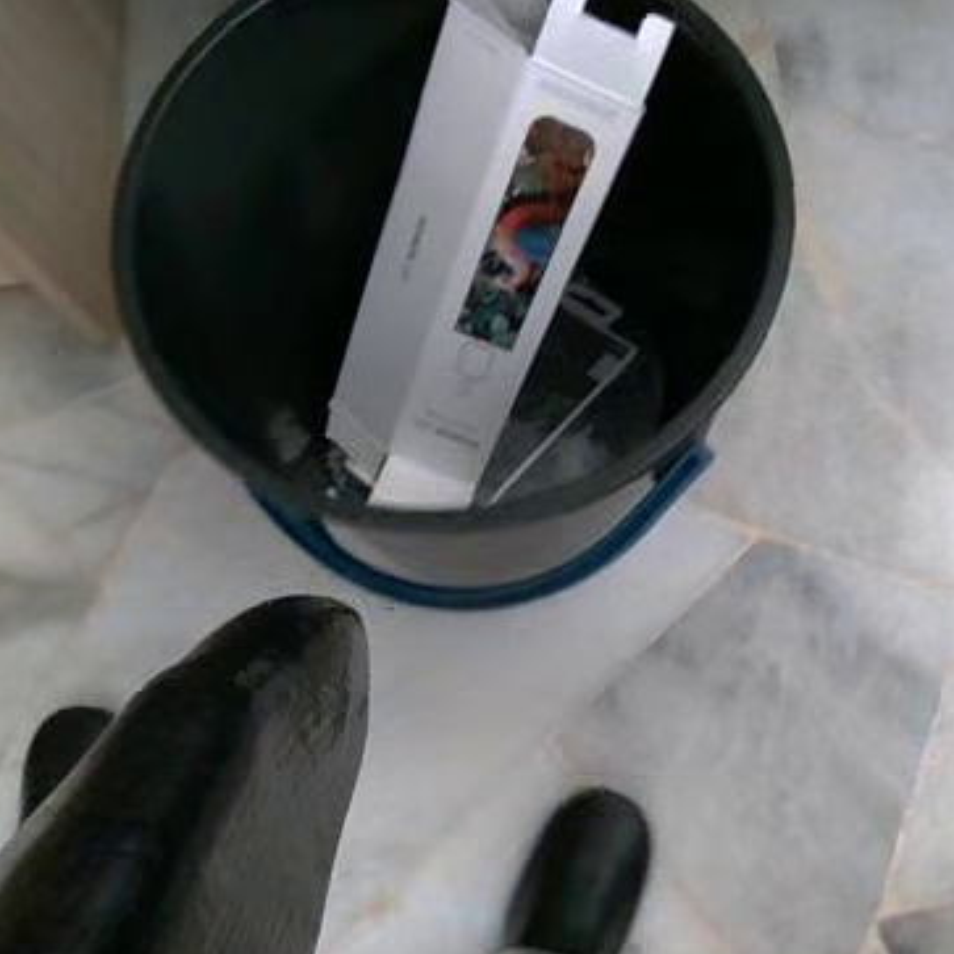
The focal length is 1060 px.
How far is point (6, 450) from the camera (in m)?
0.698
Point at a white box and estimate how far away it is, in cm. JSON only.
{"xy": [529, 111], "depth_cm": 47.8}
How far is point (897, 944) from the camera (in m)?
0.621
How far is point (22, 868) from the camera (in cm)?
6.1
